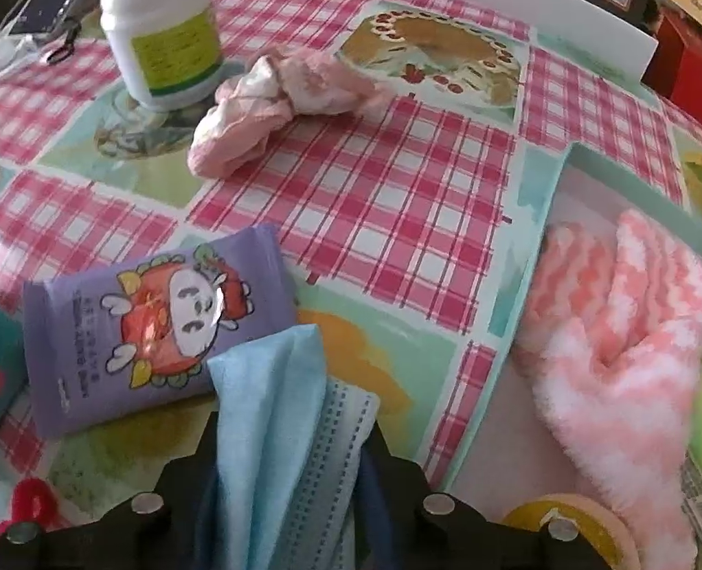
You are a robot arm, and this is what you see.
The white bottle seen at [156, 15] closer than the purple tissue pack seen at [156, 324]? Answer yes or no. no
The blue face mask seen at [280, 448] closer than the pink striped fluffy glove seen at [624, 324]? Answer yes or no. yes
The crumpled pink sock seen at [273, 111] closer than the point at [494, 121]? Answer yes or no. yes
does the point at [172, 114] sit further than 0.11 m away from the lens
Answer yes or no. yes
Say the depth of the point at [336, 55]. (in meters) 0.233 m
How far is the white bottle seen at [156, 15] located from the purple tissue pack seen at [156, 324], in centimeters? 14.3 cm
